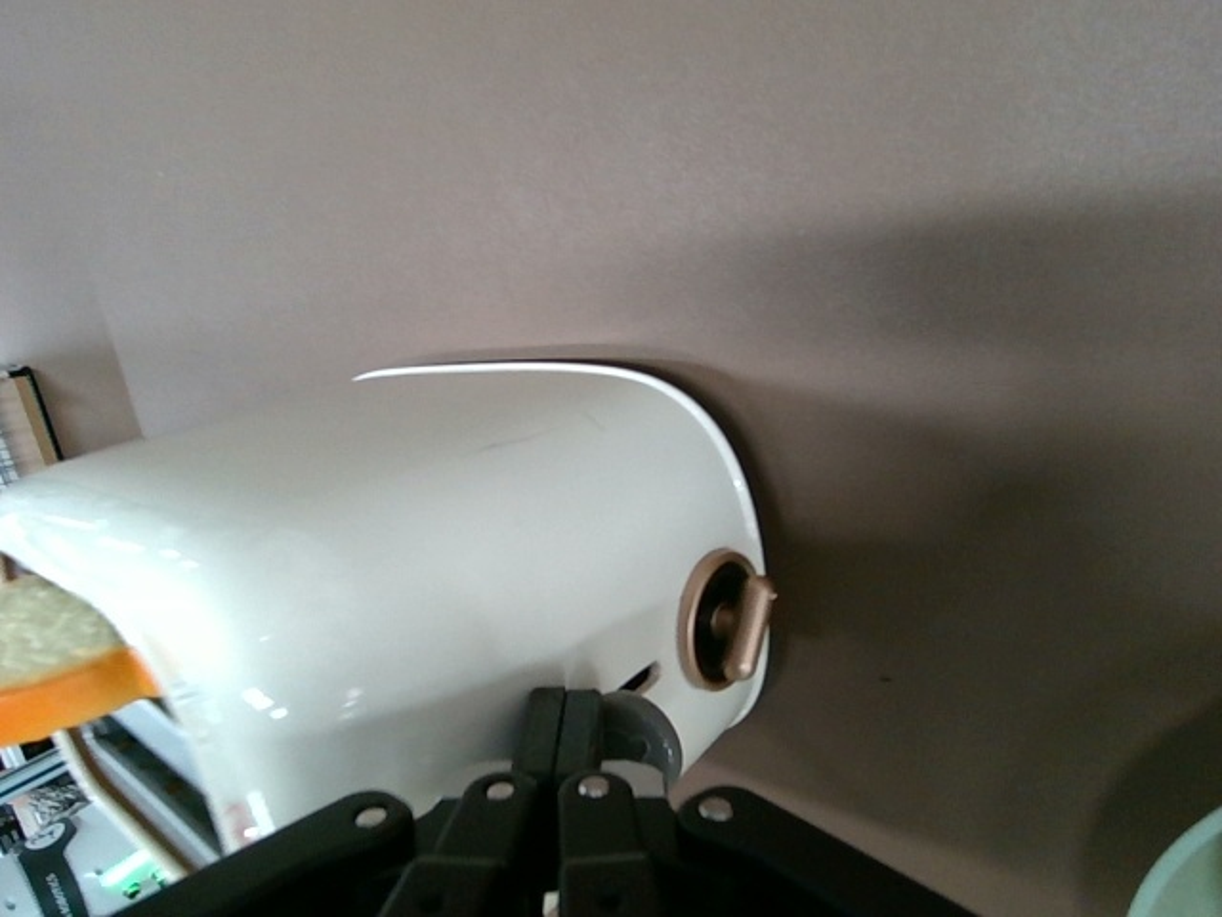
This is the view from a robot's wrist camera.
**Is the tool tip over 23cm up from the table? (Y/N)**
N.

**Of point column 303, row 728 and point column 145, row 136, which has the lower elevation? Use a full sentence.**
The one that's lower is point column 145, row 136.

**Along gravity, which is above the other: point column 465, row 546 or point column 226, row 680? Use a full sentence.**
Of point column 465, row 546 and point column 226, row 680, point column 226, row 680 is higher.

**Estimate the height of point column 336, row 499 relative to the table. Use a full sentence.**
Point column 336, row 499 is 12.5cm above the table.

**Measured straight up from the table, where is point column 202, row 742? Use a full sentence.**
Measured up from the table, point column 202, row 742 is at 16.2cm.

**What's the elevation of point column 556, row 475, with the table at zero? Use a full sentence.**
Point column 556, row 475 is 7.7cm above the table.

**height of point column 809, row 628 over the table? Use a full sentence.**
Measured up from the table, point column 809, row 628 is at 0.0cm.

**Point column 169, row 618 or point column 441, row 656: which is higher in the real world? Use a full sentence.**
Of point column 169, row 618 and point column 441, row 656, point column 169, row 618 is higher.

